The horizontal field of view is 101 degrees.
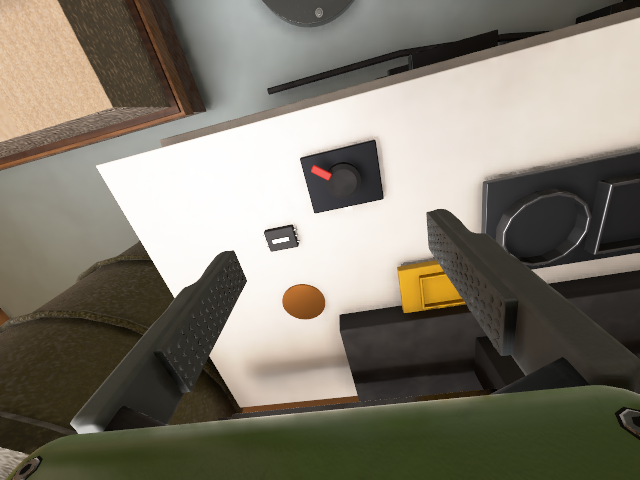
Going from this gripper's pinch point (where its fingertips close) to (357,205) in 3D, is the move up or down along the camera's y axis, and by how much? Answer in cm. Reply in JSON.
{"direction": "up", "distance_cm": 5.5}

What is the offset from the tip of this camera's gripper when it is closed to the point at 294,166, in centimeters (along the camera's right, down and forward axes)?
(-4.0, -10.6, 21.8)

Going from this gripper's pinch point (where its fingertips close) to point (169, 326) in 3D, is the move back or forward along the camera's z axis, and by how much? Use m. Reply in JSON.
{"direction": "back", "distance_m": 0.049}

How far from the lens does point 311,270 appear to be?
0.44 metres

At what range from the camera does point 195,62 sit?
1004 mm

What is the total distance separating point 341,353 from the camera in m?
0.52

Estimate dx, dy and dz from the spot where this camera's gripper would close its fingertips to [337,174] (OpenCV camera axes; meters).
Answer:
(0.017, -0.088, 0.190)

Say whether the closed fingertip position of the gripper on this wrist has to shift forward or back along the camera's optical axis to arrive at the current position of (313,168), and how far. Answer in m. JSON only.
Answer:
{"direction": "forward", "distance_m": 0.183}

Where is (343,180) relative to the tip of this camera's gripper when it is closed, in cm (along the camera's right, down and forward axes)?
(2.5, -8.1, 19.3)

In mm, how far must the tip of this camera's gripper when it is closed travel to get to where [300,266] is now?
295

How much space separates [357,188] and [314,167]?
0.06 meters

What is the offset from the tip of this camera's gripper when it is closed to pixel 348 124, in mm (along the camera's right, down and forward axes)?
(31, -152, 191)

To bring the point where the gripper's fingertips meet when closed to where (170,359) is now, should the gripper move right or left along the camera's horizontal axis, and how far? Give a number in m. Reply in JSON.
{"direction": "left", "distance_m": 0.056}

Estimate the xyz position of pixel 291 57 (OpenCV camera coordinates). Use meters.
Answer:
(-0.106, -0.676, 0.982)

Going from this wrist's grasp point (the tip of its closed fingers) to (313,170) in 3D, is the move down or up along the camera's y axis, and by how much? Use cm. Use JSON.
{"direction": "up", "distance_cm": 9.2}

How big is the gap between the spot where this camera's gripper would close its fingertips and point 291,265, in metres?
0.30

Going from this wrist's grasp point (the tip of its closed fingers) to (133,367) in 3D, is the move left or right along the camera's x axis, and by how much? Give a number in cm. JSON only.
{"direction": "left", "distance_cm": 6.2}

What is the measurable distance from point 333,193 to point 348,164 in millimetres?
41

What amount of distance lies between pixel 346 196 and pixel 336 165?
0.04 meters

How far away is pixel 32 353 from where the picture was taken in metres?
0.47
